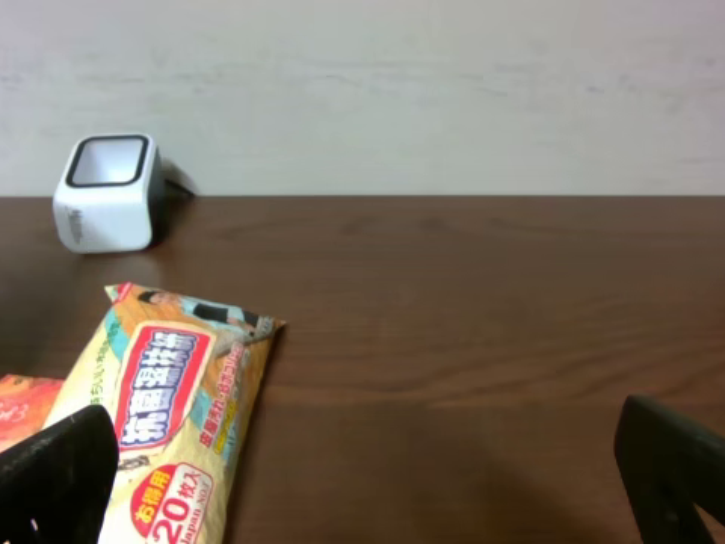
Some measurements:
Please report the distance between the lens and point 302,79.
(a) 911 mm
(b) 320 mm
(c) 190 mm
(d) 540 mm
d
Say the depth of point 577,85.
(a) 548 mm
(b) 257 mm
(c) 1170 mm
a
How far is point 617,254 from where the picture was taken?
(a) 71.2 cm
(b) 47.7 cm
b
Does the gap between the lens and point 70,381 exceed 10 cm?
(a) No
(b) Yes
b
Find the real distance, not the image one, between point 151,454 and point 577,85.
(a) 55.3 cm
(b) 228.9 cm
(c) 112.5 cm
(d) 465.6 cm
a
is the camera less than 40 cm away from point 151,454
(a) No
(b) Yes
b
